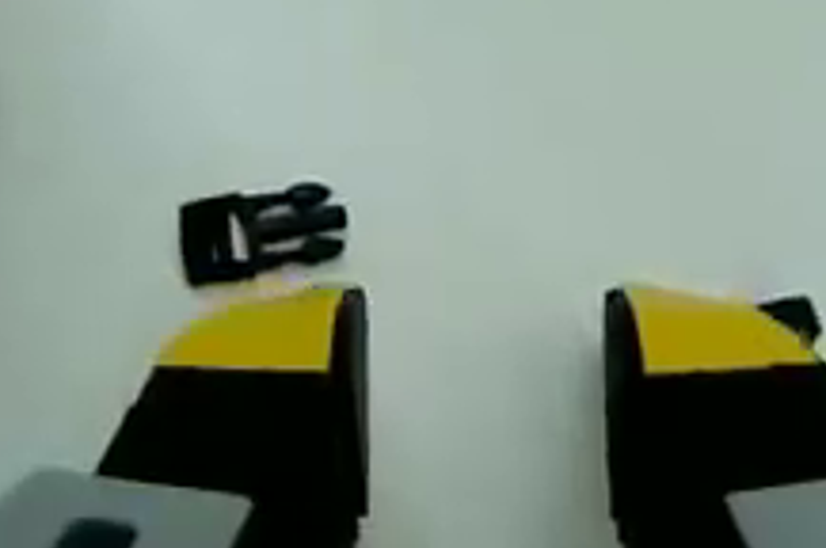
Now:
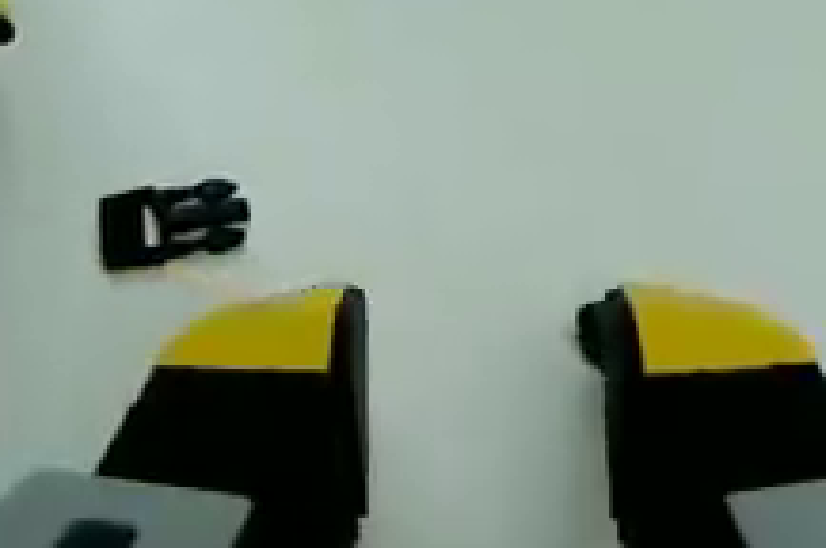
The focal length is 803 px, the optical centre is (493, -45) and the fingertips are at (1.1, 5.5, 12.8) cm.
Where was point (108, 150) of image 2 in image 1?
[132, 124]
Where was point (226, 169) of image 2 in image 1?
[312, 171]
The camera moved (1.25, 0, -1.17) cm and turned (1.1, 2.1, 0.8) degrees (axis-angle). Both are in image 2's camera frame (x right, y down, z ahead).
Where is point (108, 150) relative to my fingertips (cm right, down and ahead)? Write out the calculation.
In image 1: (132, 124)
Lens distortion: too large to triangulate
Estimated depth ≈ 17.4 cm
Right of the camera ≈ -9.3 cm
Down from the camera ≈ 4.7 cm
Offset = (right, down, depth) − fingertips = (-9.3, 4.7, 17.4) − (1.1, 5.5, 12.8) = (-10.4, -0.8, 4.6) cm
If I closed now, would that point be between the fingertips? no
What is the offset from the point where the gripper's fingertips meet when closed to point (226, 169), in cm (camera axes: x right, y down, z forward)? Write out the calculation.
In image 1: (312, 171)
Lens distortion: too large to triangulate
Estimated depth ≈ 17.2 cm
Right of the camera ≈ -6.1 cm
Down from the camera ≈ 4.9 cm
Offset = (right, down, depth) − fingertips = (-6.1, 4.9, 17.2) − (1.1, 5.5, 12.8) = (-7.2, -0.6, 4.4) cm
If I closed now, would that point be between the fingertips? no
